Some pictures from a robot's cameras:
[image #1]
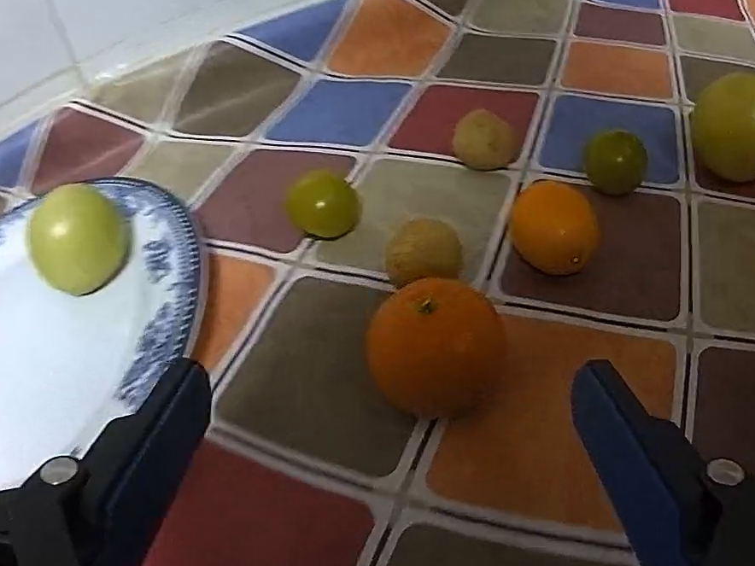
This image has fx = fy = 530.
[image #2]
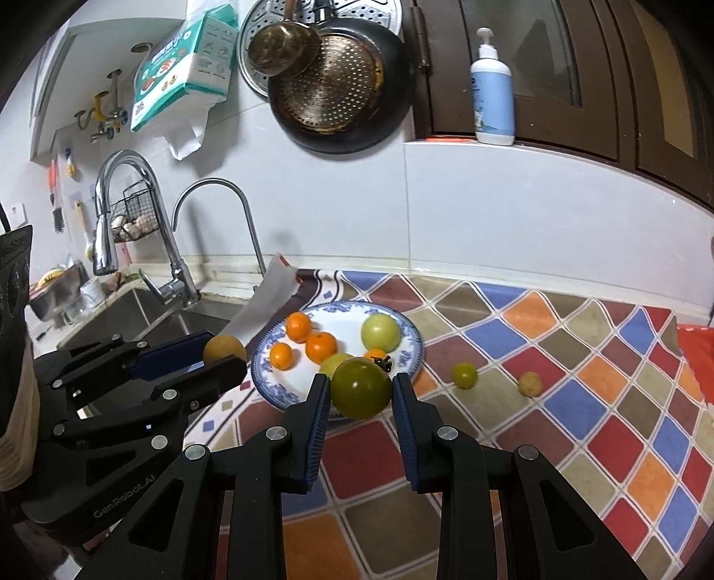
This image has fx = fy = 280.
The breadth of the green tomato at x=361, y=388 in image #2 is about 1.1 inches.
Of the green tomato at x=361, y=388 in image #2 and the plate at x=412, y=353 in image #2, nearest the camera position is the green tomato.
